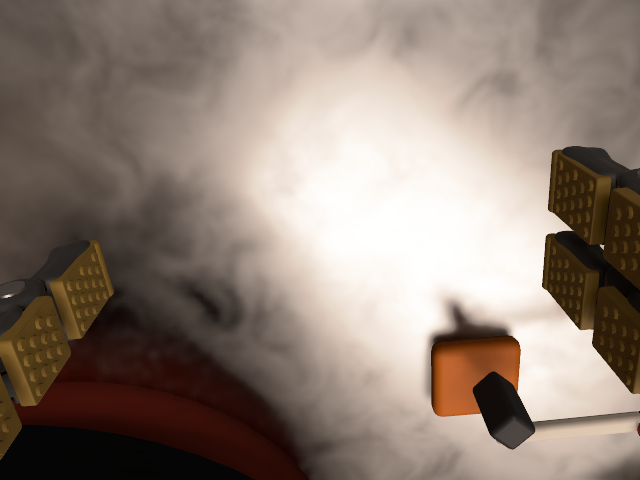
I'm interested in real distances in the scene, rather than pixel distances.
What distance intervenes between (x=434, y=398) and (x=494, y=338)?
0.070 m

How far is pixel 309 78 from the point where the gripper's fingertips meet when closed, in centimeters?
22.2

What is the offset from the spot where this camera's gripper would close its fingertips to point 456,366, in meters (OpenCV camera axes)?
(0.106, 0.099, 0.270)

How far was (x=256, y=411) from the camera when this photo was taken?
1.573 feet

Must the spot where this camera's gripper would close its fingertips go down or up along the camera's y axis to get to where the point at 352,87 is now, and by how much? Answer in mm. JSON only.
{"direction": "up", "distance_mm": 101}

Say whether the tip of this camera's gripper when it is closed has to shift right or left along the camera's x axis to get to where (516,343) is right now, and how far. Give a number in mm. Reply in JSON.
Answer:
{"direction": "right", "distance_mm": 152}

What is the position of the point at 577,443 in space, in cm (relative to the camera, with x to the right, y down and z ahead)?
(23.2, 18.3, 50.3)

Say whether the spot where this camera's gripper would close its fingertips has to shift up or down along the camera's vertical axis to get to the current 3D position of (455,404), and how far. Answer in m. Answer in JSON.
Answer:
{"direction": "down", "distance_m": 0.133}

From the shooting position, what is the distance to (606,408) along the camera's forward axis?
0.486 meters

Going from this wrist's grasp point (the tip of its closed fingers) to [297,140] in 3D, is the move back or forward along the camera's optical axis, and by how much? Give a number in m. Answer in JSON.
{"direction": "forward", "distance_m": 0.212}

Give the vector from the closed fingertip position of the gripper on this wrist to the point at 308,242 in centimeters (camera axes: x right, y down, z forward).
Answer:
(-1.0, 0.1, 24.4)

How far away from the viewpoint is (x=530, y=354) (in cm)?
46.0

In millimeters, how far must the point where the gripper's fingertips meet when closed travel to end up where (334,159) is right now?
225

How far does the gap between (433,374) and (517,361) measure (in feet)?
0.217

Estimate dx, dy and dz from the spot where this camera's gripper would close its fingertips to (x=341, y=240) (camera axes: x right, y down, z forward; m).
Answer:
(0.015, 0.000, 0.244)

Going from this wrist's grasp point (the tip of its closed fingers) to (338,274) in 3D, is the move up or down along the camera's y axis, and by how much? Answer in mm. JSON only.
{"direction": "down", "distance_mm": 25}

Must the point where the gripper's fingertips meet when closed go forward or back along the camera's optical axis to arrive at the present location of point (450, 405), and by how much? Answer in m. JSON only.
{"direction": "forward", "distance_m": 0.287}

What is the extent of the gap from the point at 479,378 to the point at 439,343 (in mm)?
42

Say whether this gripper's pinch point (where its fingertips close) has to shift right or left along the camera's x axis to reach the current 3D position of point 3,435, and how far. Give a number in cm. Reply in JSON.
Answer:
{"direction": "left", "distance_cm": 6.6}

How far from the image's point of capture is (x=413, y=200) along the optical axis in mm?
401
